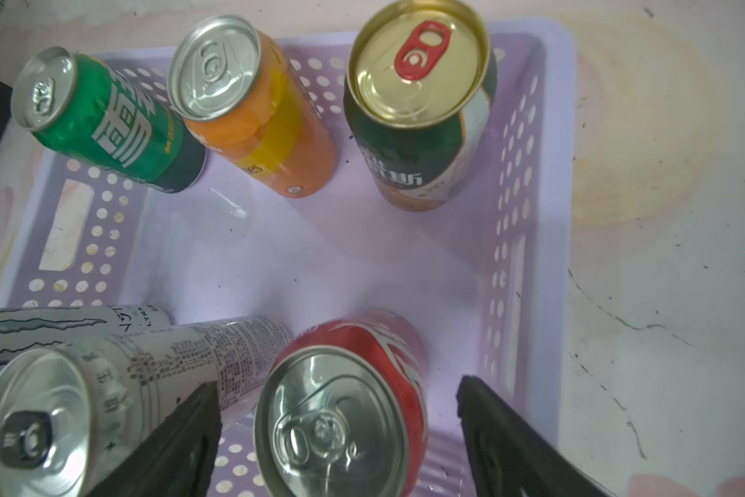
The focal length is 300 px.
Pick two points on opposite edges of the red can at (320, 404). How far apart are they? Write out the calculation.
True span: about 6.0 cm
Opposite edges: (257, 404), (425, 404)
Span in the image = 425 - 257 = 168 px
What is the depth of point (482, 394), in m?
0.083
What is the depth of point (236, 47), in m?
0.145
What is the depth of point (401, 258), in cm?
21.5
